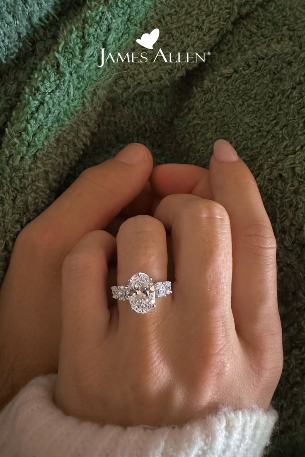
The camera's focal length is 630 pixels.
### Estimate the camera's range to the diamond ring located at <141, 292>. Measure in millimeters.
214

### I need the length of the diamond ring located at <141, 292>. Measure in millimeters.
20

